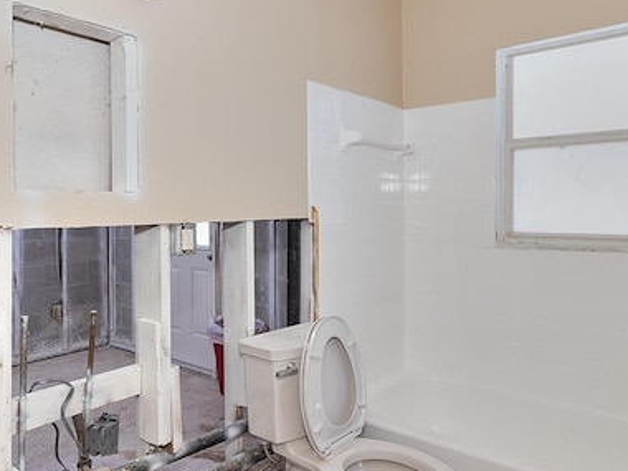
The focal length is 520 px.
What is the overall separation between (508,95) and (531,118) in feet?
0.51

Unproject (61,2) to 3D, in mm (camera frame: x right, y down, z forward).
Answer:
(-677, -625, 1343)

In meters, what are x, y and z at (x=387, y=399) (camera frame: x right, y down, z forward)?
(0.35, 0.80, 2.58)

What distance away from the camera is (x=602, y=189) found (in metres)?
2.38

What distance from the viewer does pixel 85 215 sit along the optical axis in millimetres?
1407

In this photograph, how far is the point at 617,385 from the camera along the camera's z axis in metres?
2.31

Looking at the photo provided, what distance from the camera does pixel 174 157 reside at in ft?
5.36

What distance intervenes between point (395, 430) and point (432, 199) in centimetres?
121

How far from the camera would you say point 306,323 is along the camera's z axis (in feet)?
7.43

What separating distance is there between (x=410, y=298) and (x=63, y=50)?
6.87 ft

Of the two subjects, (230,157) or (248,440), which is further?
(248,440)

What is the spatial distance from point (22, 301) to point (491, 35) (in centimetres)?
393

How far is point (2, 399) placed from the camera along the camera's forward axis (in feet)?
4.14

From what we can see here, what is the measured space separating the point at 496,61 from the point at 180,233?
1787 millimetres

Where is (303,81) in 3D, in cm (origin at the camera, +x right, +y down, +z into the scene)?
(-5, -65, 219)

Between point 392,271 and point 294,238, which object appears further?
point 392,271

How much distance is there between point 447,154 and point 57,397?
2.11 metres

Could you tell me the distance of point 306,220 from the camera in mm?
2259

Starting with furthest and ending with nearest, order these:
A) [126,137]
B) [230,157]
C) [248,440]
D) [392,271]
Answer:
[392,271] → [248,440] → [230,157] → [126,137]

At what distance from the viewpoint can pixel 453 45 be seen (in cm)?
269

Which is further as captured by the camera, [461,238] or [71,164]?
[461,238]

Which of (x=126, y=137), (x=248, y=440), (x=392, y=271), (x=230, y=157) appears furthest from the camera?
(x=392, y=271)

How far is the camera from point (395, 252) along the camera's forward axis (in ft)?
9.26
